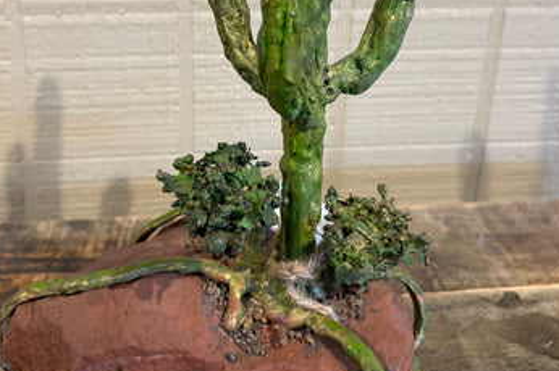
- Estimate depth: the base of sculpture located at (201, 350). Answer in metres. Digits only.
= 0.552
